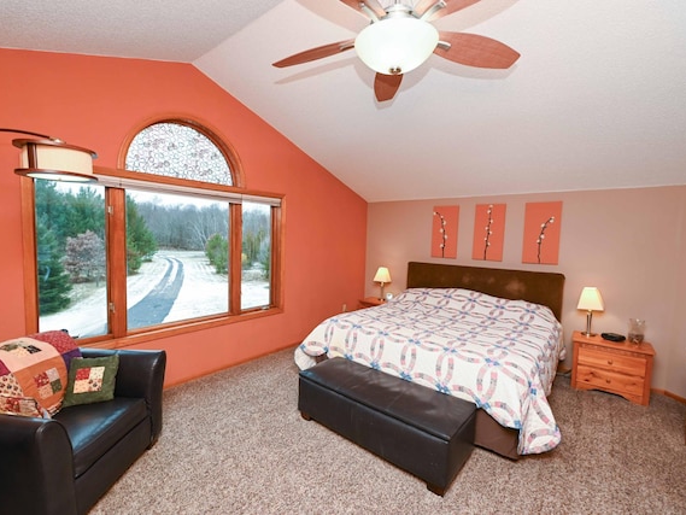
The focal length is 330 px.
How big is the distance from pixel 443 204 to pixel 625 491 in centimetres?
338

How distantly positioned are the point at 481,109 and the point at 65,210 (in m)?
3.49

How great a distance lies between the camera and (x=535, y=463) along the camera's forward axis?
2243mm

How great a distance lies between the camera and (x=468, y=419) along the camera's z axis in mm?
2125

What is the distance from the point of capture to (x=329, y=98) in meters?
3.14

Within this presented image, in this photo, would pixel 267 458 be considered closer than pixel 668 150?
Yes

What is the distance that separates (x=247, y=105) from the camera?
3642mm

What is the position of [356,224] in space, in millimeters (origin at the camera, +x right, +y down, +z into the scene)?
(204, -518, 5259)

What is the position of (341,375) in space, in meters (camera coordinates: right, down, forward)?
(-0.01, 0.94, 2.63)

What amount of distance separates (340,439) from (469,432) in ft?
3.00

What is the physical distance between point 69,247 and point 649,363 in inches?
199

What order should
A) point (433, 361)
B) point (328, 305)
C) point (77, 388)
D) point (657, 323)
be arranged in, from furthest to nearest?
point (328, 305)
point (657, 323)
point (433, 361)
point (77, 388)

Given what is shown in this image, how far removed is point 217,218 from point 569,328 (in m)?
4.12

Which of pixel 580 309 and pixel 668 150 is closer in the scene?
pixel 668 150

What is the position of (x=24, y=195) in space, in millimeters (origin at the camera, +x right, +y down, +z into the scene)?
(-2279, -441, 2319)

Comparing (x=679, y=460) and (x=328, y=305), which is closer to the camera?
(x=679, y=460)

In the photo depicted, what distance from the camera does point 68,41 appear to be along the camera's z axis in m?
2.25

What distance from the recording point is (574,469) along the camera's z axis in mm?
2187

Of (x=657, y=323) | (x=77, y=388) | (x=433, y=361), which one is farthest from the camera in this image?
(x=657, y=323)

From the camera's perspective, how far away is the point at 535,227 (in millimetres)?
3934

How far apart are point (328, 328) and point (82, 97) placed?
2.80 m

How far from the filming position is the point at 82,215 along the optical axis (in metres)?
2.68

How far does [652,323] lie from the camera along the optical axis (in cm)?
334
